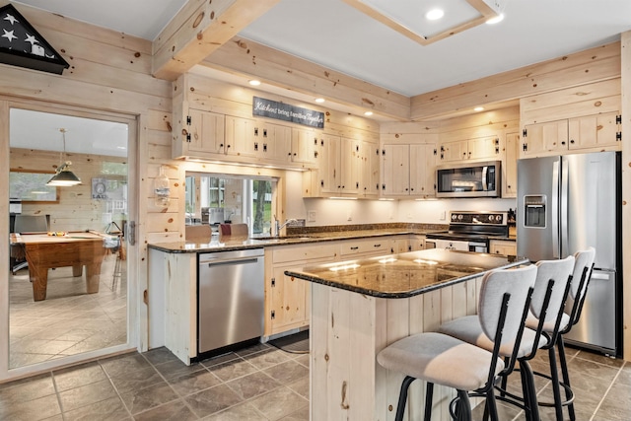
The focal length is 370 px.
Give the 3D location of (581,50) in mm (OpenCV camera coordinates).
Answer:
(2531, -1521, 3502)

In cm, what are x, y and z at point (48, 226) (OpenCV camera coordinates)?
(-212, 13, 293)

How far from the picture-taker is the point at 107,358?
3.09 m

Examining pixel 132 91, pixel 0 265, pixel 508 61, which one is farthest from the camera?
pixel 508 61

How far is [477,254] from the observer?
2.61 metres

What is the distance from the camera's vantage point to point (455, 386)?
1407mm

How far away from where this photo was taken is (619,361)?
3061 millimetres

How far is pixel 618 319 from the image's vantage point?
316 cm

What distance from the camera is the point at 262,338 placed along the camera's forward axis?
3438 millimetres

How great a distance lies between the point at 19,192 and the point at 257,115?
2.09 m

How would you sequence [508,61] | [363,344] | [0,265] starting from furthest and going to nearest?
1. [508,61]
2. [0,265]
3. [363,344]

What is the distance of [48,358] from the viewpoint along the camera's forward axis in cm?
285

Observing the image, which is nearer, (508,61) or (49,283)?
(49,283)

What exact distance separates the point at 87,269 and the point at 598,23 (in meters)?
4.74

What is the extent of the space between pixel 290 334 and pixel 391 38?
294 cm

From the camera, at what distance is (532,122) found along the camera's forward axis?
3809 millimetres

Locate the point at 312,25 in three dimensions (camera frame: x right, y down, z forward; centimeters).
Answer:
(-3, -152, 301)

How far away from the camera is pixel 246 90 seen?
12.0 ft

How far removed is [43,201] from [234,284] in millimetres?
1621

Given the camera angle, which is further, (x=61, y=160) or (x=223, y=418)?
(x=61, y=160)

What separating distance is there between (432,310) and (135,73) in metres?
3.05

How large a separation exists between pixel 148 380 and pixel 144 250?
1.10 metres

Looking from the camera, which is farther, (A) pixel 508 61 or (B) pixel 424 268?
(A) pixel 508 61
